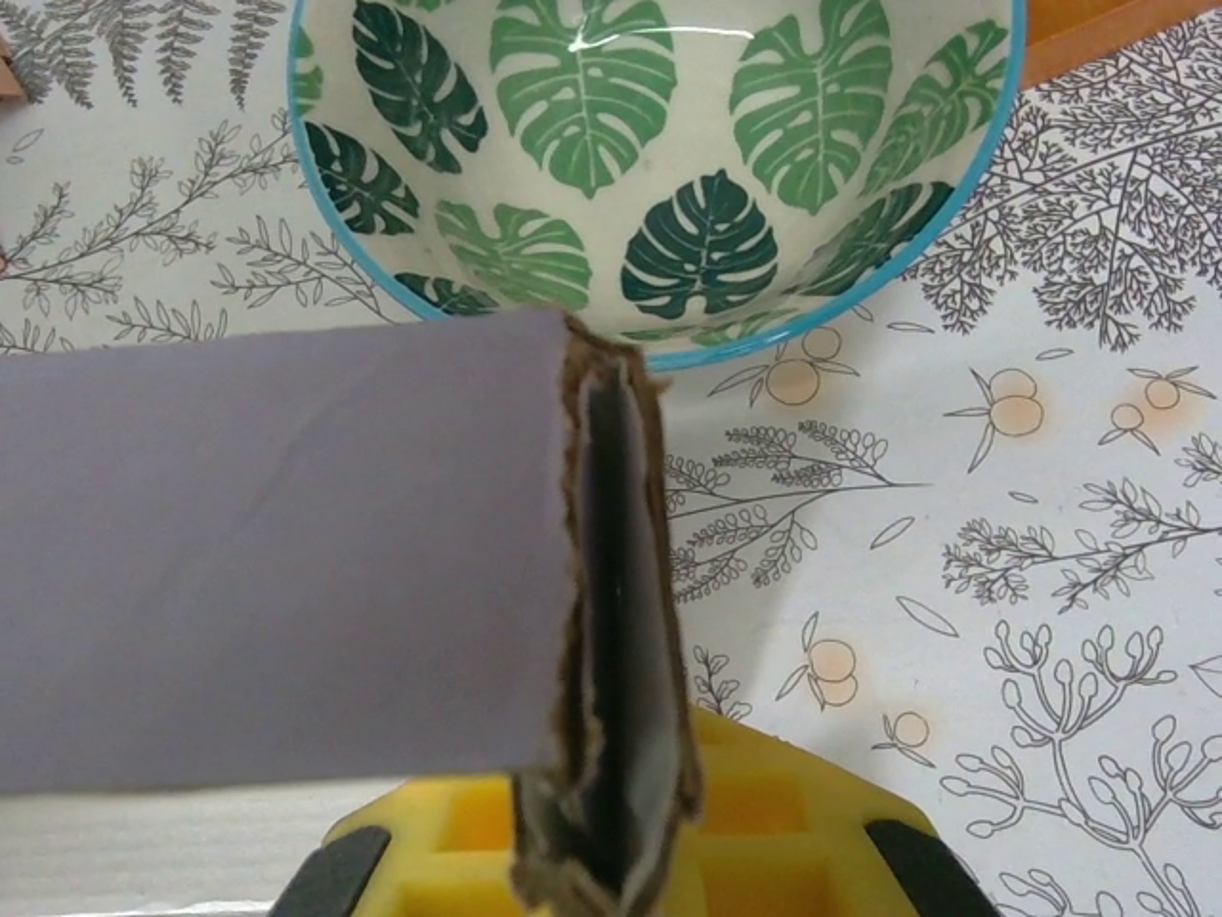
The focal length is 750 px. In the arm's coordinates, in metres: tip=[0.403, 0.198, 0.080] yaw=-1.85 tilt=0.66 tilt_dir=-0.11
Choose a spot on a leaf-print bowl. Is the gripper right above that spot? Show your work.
Leaf-print bowl: pixel (650, 155)
Spot straight below the gripper: (662, 690)
Gap right in the image ≈ 0.001 m
Gap up in the image ≈ 0.117 m
Image right, in the arm's axes = (cos(yaw), sin(yaw)) = (cos(-1.85), sin(-1.85)) = (-0.276, -0.961)
Image up, in the arm's axes = (-sin(yaw), cos(yaw)) = (0.961, -0.276)
Move = gap right × image right + gap up × image up = 0.001 × (-0.276, -0.961) + 0.117 × (0.961, -0.276) = (0.112, -0.033) m
Goal = tip + move = (0.403, 0.198) + (0.112, -0.033) = (0.515, 0.165) m
Distance to move = √(0.112² + (-0.033)²) = 0.117 m
Lined up (within 0.02 m)? 0.117 ≥ 0.02, so no
